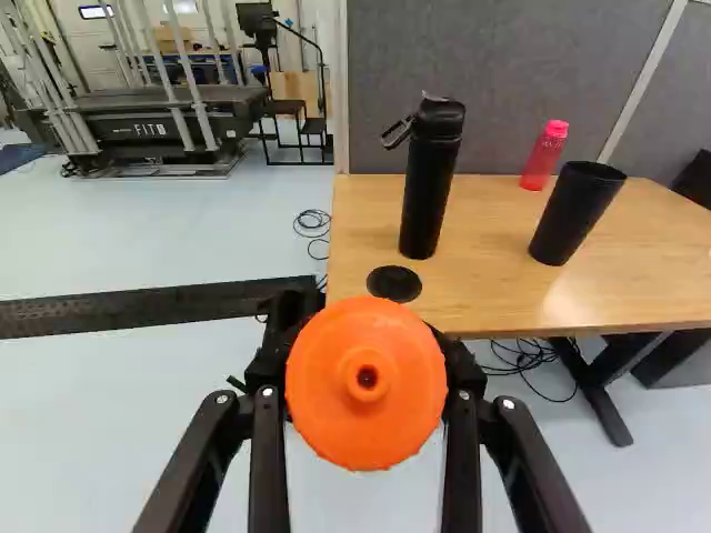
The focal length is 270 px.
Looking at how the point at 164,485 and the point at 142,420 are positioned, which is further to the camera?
the point at 142,420

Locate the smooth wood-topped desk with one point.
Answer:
[490, 300]

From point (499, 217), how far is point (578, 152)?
1.560 feet

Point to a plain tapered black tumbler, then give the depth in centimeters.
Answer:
(572, 218), 42.5 centimeters

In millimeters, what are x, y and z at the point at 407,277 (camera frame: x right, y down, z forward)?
(72, 2, 449)

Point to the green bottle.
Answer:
(367, 449)

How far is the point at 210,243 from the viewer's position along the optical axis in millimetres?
1675

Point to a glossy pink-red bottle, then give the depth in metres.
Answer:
(547, 154), 0.681 metres

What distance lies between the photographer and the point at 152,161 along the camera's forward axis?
2.629 meters

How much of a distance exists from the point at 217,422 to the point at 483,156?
0.930m

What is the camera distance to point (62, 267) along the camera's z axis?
1.476 m

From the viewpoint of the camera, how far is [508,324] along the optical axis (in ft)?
1.260

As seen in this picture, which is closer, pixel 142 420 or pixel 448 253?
pixel 448 253

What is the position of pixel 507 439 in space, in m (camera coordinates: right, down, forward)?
(0.059, 0.067, 0.108)

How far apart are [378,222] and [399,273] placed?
0.587ft

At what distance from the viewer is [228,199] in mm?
2139

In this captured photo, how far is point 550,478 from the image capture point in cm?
8.8

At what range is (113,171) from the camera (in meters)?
2.451

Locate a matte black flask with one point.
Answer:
[431, 182]

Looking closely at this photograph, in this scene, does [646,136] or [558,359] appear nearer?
[646,136]

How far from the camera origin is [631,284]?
45.5 cm

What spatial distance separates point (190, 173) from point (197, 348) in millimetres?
2056
